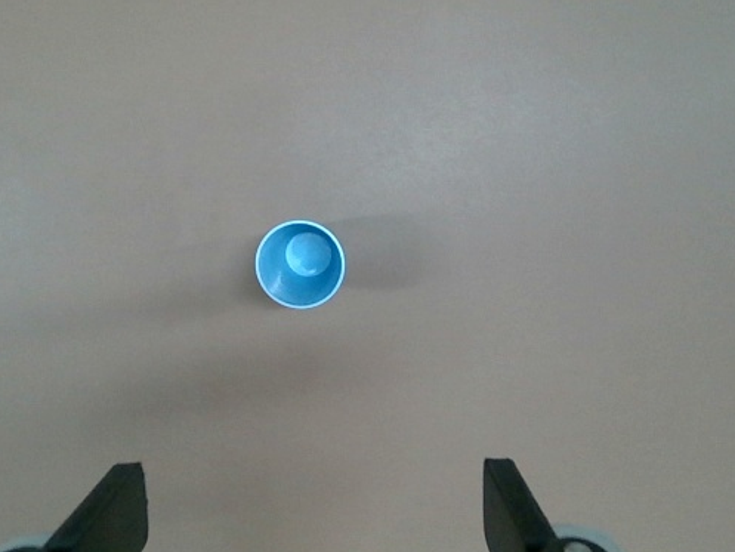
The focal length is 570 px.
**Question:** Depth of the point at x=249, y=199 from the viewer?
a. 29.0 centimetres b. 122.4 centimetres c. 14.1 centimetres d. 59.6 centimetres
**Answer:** d

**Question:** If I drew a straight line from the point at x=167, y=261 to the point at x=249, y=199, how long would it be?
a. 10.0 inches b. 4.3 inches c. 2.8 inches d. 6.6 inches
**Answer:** b

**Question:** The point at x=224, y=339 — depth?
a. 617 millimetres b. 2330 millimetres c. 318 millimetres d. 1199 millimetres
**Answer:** a

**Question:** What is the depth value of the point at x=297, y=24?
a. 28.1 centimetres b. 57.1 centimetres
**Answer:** b

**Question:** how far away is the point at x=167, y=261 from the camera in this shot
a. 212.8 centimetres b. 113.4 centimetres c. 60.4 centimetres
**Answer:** c

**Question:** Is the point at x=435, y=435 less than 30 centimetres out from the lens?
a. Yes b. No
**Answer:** b

